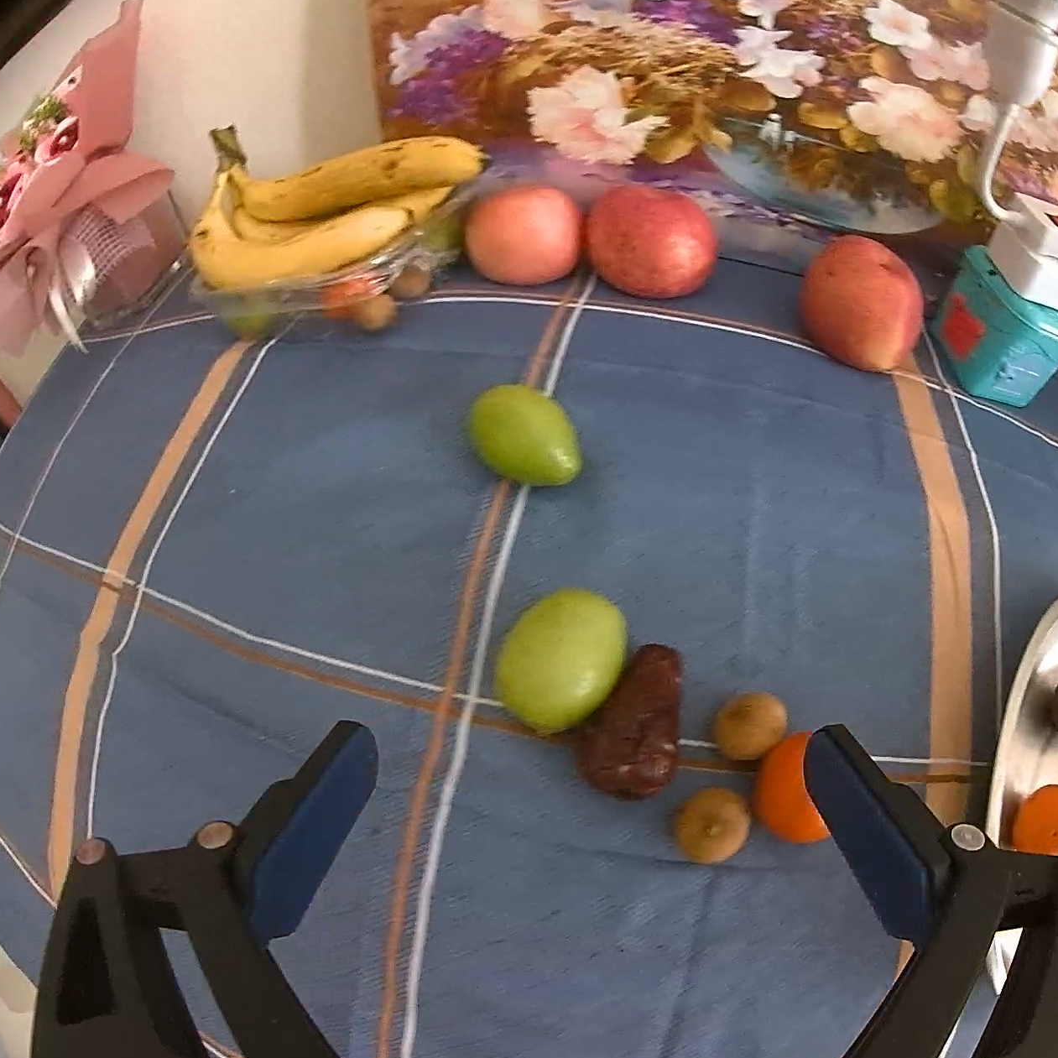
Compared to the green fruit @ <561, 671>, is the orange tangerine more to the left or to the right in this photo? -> Right.
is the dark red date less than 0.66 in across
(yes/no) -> No.
